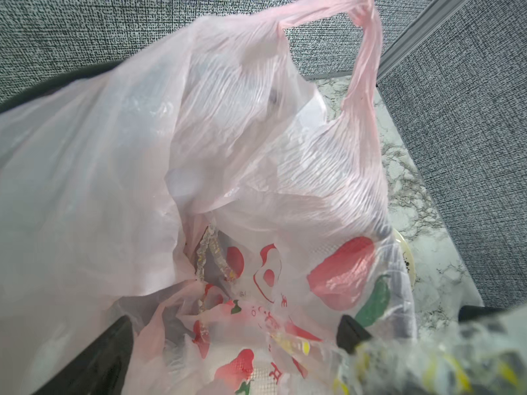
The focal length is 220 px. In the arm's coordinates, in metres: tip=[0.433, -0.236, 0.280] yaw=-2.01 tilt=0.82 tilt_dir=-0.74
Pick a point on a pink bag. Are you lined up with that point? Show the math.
Pink bag: pixel (286, 194)
Spot straight below the gripper: (178, 290)
Offset right in the image ≈ 0.048 m
Offset up in the image ≈ 0.070 m
Image right, in the arm's axes = (cos(yaw), sin(yaw)) = (cos(-2.01), sin(-2.01)) = (-0.425, -0.905)
Image up, in the arm's axes = (-sin(yaw), cos(yaw)) = (0.905, -0.425)
Move = offset right × image right + offset up × image up = 0.048 × (-0.425, -0.905) + 0.070 × (0.905, -0.425) = (0.043, -0.073) m
New position = tip + move = (0.433, -0.236) + (0.043, -0.073) = (0.476, -0.309) m
Distance to move = √(0.043² + (-0.073)²) = 0.085 m
Lined up (within 0.02 m)? 0.085 ≥ 0.02, so no
